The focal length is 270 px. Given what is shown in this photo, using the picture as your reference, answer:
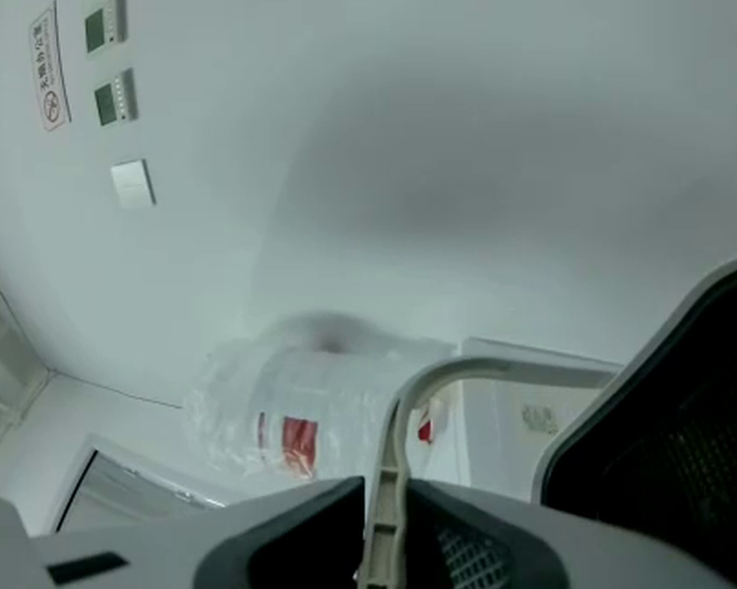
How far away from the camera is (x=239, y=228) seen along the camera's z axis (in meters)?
0.43

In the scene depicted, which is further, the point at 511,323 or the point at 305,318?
the point at 305,318

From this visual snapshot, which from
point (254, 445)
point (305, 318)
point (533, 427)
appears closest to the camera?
point (533, 427)

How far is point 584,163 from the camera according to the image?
27.7 centimetres

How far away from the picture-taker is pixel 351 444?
0.38 m

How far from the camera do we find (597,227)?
1.031 ft

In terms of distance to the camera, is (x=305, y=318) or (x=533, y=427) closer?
(x=533, y=427)

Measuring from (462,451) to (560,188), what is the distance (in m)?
0.37

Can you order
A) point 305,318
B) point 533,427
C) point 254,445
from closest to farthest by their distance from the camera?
1. point 533,427
2. point 254,445
3. point 305,318

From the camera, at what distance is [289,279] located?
0.48m

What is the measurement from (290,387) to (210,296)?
0.895ft

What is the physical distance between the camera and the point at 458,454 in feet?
1.04

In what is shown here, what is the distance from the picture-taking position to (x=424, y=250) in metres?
0.40

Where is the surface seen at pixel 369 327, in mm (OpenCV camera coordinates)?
(1, 60, 508)

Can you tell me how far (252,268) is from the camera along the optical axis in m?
0.48

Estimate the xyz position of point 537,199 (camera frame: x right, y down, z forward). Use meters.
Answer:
(0.214, -0.132, 0.321)

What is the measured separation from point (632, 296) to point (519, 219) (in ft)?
0.85

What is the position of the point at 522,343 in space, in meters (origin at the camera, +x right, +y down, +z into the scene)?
(0.288, 0.085, 0.461)

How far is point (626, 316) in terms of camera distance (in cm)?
37.3

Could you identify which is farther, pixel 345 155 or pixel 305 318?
pixel 305 318

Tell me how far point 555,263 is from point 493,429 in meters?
0.27

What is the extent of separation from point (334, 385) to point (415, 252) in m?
0.24

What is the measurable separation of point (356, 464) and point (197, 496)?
89.9cm
